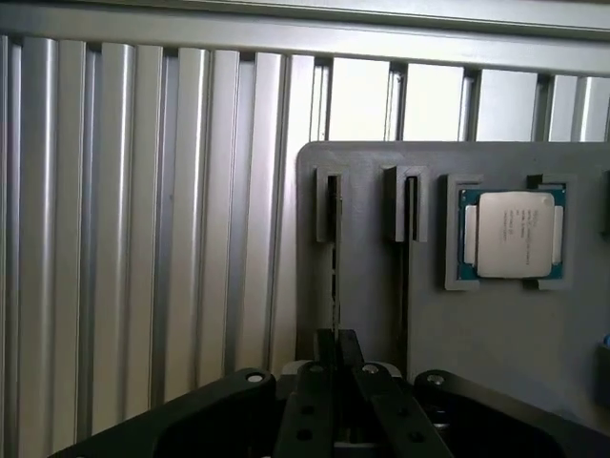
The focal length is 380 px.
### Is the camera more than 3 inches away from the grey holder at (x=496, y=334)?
yes

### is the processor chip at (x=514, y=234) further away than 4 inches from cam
yes

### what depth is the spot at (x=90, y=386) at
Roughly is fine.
8 inches

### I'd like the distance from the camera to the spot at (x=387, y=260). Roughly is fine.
8 inches

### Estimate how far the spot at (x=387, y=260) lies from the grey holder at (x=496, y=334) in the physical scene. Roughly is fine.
3 inches

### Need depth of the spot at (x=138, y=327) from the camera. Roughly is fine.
8 inches

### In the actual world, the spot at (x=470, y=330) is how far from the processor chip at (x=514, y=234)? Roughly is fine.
2 inches

